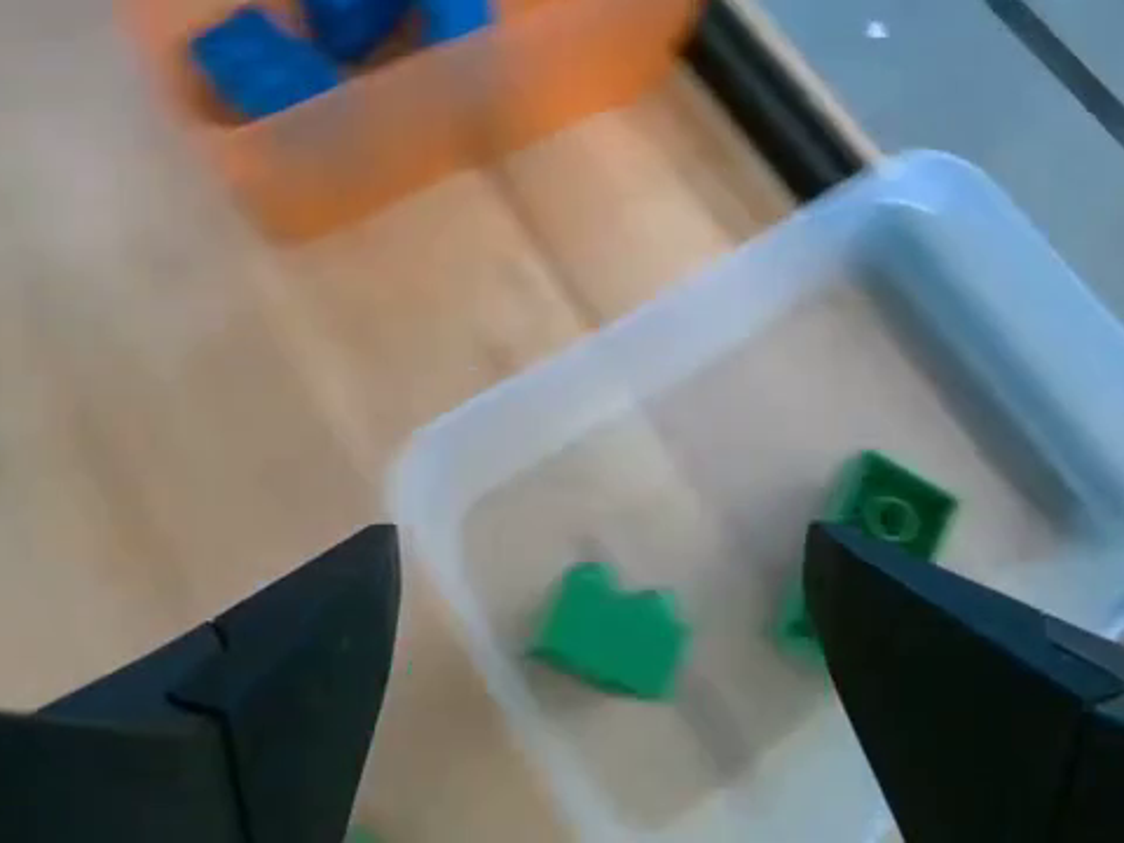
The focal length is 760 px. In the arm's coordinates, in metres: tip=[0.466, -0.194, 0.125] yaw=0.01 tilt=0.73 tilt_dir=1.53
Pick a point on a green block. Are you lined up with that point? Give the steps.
Green block: at (614, 633)
Where the gripper would land if it went straight down: (570, 609)
Offset right in the picture ≈ 0.010 m
Offset up in the picture ≈ -0.005 m
Picture right, in the arm's axes = (cos(yaw), sin(yaw)) = (cos(0.01), sin(0.01)) = (1.000, 0.010)
Picture up, in the arm's axes = (-sin(yaw), cos(yaw)) = (-0.010, 1.000)
Move = offset right × picture right + offset up × picture up = 0.010 × (1.000, 0.010) + (-0.005) × (-0.010, 1.000) = (0.010, -0.005) m
Target = tip + move = (0.466, -0.194) + (0.010, -0.005) = (0.476, -0.199) m
Length of the move = √(0.010² + (-0.005)²) = 0.011 m
Lined up (within 0.02 m)? 0.011 < 0.02, so yes
